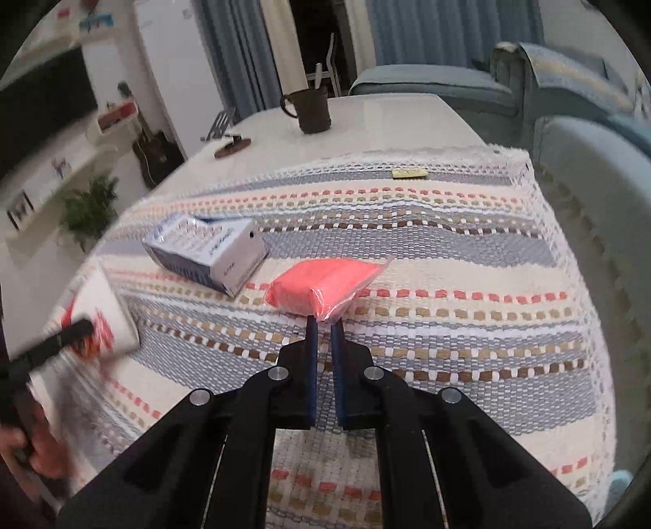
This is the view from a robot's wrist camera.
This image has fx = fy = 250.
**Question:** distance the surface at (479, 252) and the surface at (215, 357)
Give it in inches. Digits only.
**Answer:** 8.2

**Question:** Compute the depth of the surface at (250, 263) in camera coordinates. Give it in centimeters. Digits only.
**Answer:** 19.6

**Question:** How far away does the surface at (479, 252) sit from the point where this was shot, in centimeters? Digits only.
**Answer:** 16.7

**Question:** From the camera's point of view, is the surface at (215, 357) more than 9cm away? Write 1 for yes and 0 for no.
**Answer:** 1

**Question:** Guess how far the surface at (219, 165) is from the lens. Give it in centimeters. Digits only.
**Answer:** 45.5

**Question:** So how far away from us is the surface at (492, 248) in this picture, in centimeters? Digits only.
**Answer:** 16.7

